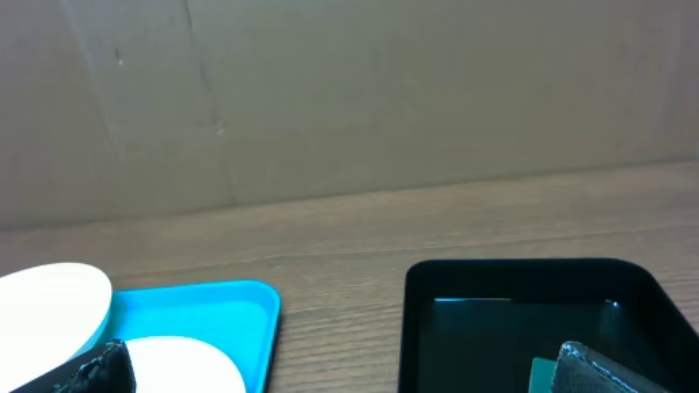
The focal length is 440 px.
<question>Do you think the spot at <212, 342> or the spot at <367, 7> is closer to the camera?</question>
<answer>The spot at <212, 342>.</answer>
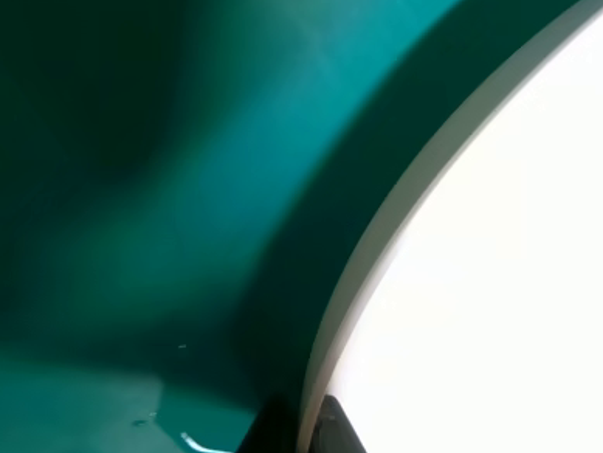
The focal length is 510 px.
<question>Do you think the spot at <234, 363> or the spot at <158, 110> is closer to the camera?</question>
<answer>The spot at <158, 110>.</answer>
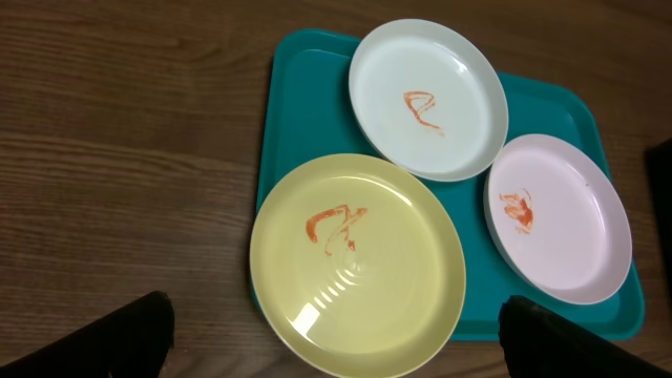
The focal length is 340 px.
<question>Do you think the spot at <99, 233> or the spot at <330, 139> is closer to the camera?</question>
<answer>The spot at <99, 233>.</answer>
